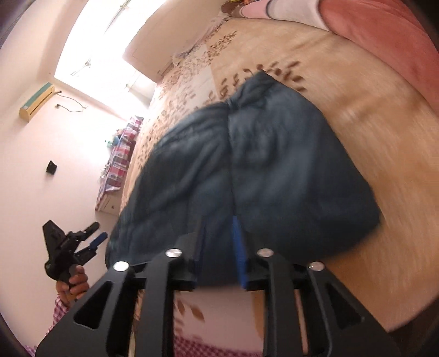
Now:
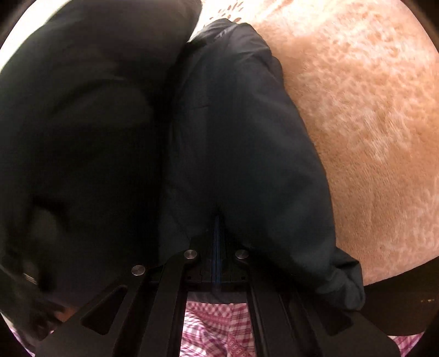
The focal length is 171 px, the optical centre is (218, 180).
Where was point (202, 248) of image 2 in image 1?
on the gripper
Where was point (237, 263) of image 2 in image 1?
on the gripper
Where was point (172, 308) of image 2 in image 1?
on the gripper
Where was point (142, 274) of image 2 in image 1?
on the gripper
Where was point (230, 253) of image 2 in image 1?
on the gripper
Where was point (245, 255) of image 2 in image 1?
on the gripper
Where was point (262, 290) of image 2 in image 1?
on the gripper
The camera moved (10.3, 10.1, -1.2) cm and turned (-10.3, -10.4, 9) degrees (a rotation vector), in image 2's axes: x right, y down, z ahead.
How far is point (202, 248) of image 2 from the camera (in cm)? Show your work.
Match in image 1: it moves with the camera, so can't triangulate
Depth: about 8.4 cm
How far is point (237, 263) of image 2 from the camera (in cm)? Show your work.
Match in image 1: it moves with the camera, so can't triangulate
Depth: about 7.2 cm
